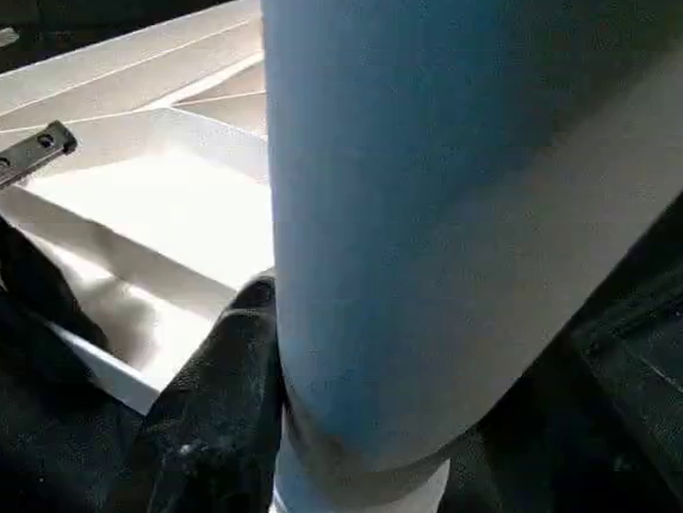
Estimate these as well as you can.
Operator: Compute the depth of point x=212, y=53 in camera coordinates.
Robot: Approximately 17.0 inches.
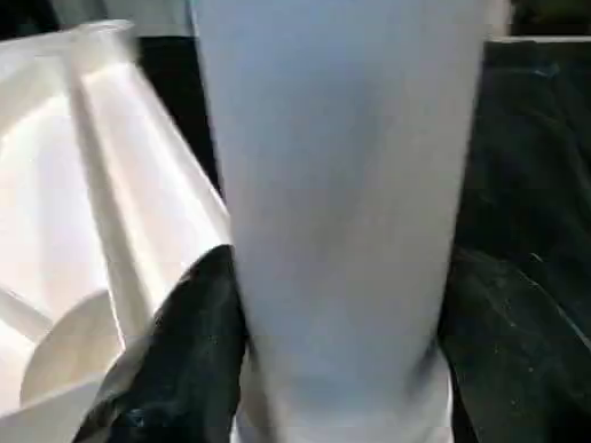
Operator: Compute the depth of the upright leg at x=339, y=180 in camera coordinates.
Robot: Approximately 2.1 inches.
